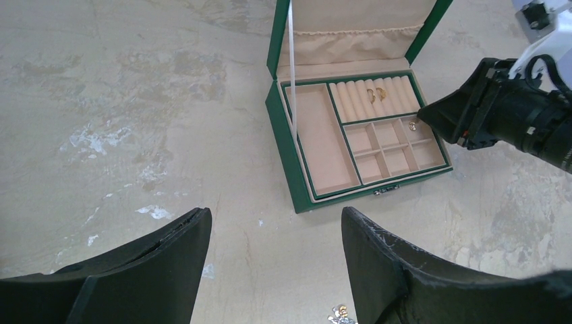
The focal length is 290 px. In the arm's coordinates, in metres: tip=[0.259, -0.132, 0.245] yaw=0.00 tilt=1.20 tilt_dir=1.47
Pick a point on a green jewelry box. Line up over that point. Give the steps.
Green jewelry box: pixel (364, 150)
Where the gripper would land: (235, 249)
Offset right in the image ≈ 0.164 m
Offset up in the image ≈ 0.132 m
Image right, in the arm's axes = (cos(yaw), sin(yaw)) = (cos(0.00), sin(0.00)) = (1.000, 0.000)
Image up, in the arm's axes = (-sin(yaw), cos(yaw)) = (0.000, 1.000)
Move = offset right × image right + offset up × image up = 0.164 × (1.000, 0.000) + 0.132 × (0.000, 1.000) = (0.164, 0.132) m
Target = tip + move = (0.259, -0.132) + (0.164, 0.132) = (0.423, 0.000) m
Distance to move = √(0.164² + 0.132²) = 0.211 m
Already lined up (within 0.02 m)? 0.211 ≥ 0.02, so no
